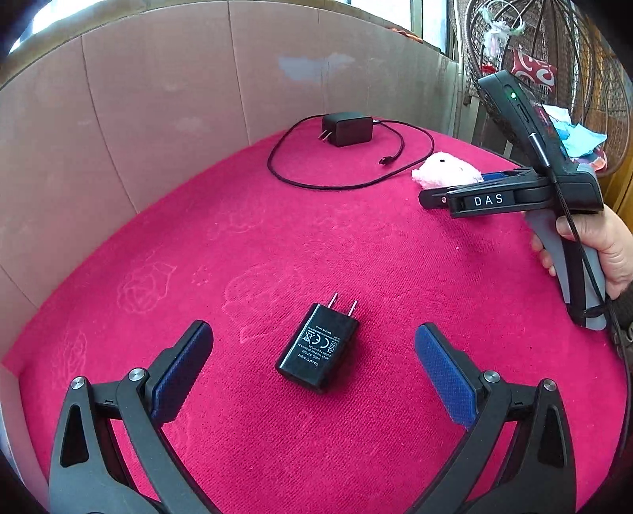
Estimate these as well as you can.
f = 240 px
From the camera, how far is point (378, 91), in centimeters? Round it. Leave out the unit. 56
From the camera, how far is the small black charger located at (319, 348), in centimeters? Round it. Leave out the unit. 12
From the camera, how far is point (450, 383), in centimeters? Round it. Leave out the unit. 7
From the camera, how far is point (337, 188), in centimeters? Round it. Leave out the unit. 24
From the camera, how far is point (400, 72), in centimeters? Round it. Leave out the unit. 62
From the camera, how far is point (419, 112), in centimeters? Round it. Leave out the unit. 91
